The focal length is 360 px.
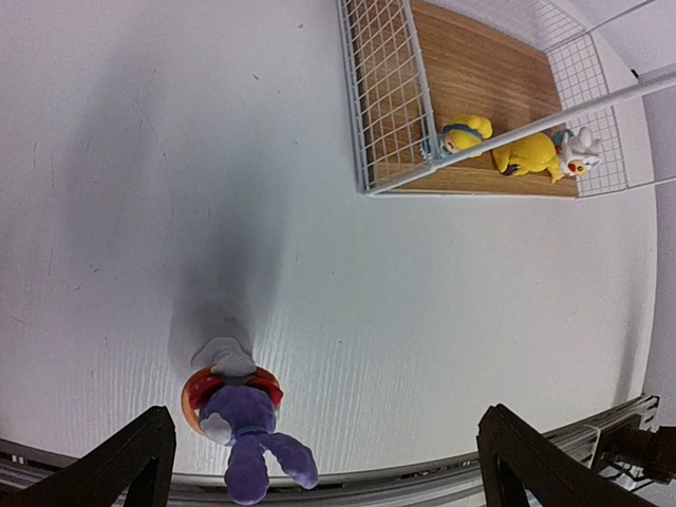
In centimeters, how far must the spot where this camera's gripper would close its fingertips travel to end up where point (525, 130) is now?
13.0

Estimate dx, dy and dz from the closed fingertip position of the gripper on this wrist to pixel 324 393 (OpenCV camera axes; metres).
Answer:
(-0.002, 0.048, 0.141)

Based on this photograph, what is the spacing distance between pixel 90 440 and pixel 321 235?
0.21 meters

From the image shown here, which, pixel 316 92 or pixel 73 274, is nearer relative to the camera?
pixel 73 274

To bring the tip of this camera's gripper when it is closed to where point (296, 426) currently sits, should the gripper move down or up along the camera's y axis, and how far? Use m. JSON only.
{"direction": "down", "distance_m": 0.070}

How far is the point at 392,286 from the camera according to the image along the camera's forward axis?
25.8cm

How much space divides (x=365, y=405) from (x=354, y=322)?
0.210 feet

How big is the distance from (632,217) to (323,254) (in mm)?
561

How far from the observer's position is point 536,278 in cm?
32.7

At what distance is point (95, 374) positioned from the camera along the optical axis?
0.18 metres

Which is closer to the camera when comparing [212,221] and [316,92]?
[212,221]

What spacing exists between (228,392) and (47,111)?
206 millimetres

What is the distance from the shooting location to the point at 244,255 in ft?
0.72

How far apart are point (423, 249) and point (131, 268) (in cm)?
20.6

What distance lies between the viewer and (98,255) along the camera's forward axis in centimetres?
18.4

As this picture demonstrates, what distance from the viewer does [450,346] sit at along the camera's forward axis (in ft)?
0.91

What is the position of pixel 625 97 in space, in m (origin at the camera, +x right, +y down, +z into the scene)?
(0.097, -0.049, 0.082)

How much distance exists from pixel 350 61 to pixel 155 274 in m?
0.21

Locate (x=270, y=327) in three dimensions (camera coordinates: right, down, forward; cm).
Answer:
(-3.6, 5.1, 22.3)

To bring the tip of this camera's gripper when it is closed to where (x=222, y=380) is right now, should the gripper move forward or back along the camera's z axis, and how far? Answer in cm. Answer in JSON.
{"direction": "forward", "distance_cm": 6.8}

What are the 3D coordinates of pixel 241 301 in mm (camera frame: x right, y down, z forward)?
(-54, 33, 216)

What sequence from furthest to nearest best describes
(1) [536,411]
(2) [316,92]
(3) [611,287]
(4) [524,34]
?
(3) [611,287], (4) [524,34], (1) [536,411], (2) [316,92]

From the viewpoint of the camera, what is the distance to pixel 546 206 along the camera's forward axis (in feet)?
1.12

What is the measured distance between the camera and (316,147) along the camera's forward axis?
241 millimetres

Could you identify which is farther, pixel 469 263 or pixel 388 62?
pixel 469 263

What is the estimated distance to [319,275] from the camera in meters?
0.24

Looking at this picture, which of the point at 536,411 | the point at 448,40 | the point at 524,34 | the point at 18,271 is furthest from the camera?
the point at 524,34
